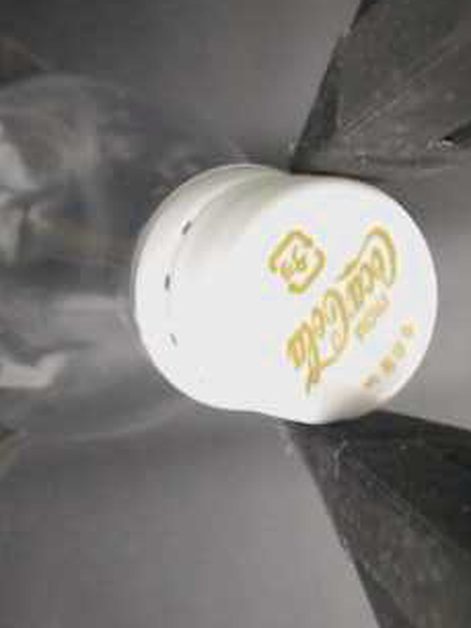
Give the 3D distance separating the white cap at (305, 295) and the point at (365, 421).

approx. 17 millimeters

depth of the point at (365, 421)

approx. 160 millimeters

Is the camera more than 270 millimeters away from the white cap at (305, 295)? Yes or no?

no

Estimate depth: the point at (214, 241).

approx. 157 millimeters

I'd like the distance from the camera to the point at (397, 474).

approx. 127 millimeters

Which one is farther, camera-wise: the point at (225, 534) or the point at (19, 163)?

the point at (225, 534)

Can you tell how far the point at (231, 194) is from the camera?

approx. 162 millimeters

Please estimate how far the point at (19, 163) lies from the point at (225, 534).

approx. 204 millimeters

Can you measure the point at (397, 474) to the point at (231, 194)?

approx. 49 millimeters

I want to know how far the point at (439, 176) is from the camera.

approx. 414 millimeters

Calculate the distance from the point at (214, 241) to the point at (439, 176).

approx. 268 millimeters

